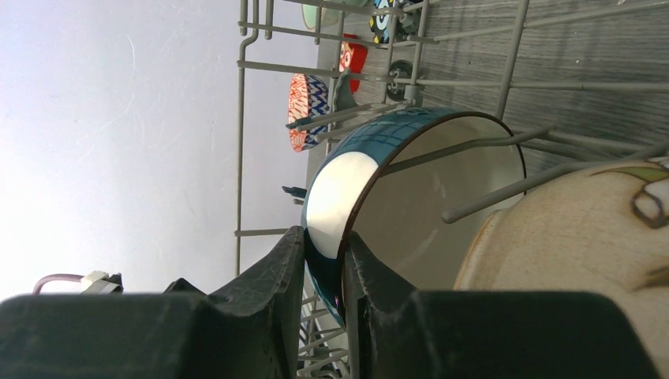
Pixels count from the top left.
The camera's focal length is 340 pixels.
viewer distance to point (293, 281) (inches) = 3.6
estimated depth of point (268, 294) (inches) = 3.0
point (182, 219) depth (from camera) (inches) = 27.7
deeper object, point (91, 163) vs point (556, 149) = point (91, 163)
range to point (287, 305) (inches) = 2.6
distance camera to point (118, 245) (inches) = 26.8
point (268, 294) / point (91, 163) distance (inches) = 26.5
